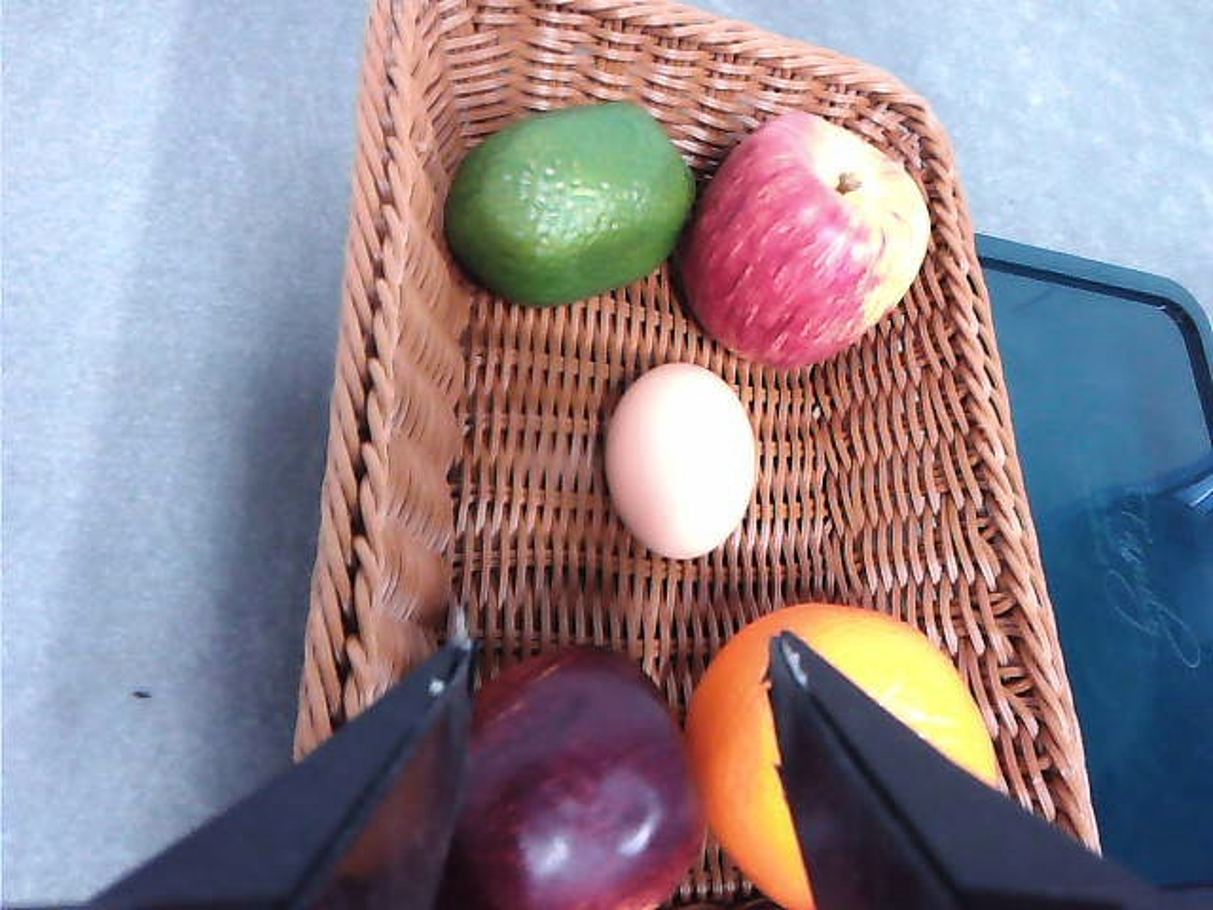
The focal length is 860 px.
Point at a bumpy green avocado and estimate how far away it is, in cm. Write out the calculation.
Position in the image: (565, 201)
Edges: (447, 241), (687, 165)
Apparent size = √((687 - 447)² + (241 - 165)²) = 252 px
True size ≈ 7.6 cm
Depth = focal length · true size / apparent size = 860 · 7.6 / 252 = 25.9 cm
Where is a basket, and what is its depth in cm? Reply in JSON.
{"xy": [408, 476], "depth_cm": 20.8}
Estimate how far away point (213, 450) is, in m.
0.243
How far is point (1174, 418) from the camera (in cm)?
39.1
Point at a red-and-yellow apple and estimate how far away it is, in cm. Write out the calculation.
Position in the image: (806, 236)
Edges: (737, 352), (867, 140)
Apparent size = √((867 - 737)² + (352 - 140)²) = 249 px
True size ≈ 7.7 cm
Depth = focal length · true size / apparent size = 860 · 7.7 / 249 = 26.6 cm
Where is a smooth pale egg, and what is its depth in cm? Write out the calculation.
Position in the image: (681, 461)
Edges: (681, 363), (681, 560)
Apparent size = 560 - 363 = 197 px
True size ≈ 5.9 cm
Depth = focal length · true size / apparent size = 860 · 5.9 / 197 = 25.8 cm
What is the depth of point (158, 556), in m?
0.229
